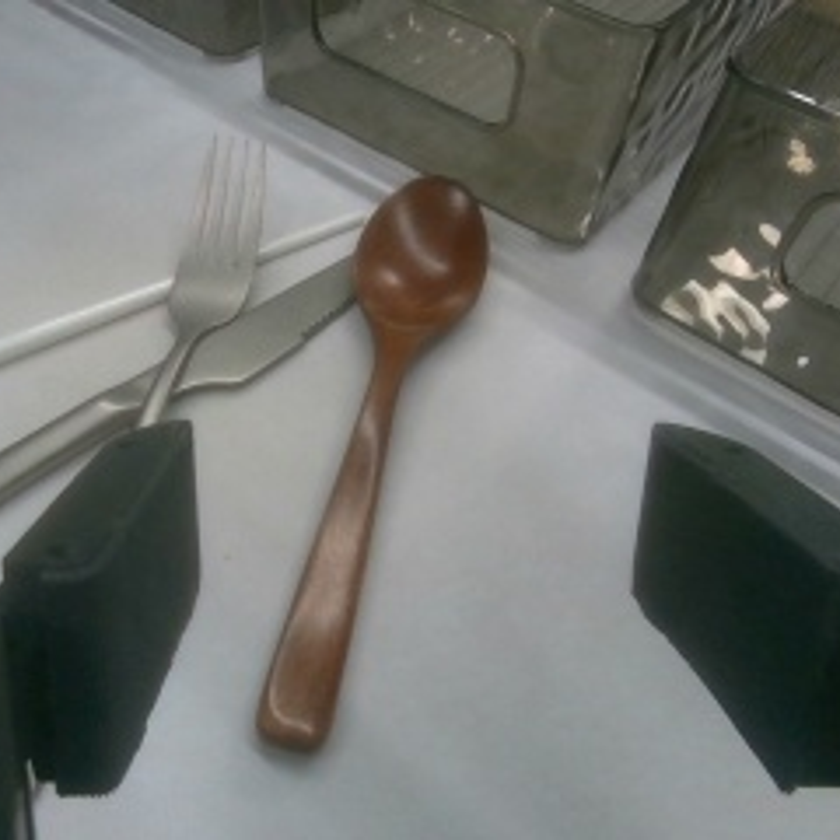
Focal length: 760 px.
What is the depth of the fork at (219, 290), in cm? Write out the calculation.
Real span ~ 2.2 cm
Endpoints: (177, 279), (242, 297)
Span in pixels = sqrt((242 - 177)**2 + (297 - 279)**2) = 67 px
Distance from the camera = focal length * real span / span in pixels = 760 * 2.2 / 67 = 25.0 cm
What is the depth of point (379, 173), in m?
0.283
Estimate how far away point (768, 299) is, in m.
0.208
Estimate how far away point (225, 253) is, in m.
0.247
